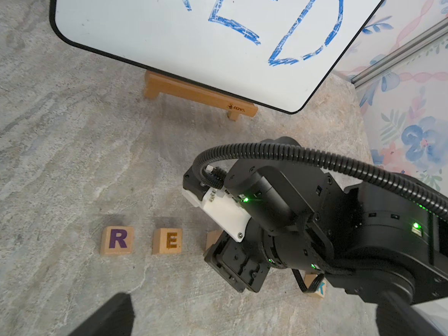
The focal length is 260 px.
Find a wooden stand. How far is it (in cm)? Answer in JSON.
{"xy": [159, 83], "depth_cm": 36.5}
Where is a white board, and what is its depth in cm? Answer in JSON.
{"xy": [237, 8], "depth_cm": 34.8}
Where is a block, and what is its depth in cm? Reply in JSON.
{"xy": [118, 237], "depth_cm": 29.9}
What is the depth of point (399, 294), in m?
0.164
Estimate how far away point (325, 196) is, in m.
0.206
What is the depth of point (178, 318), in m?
0.340
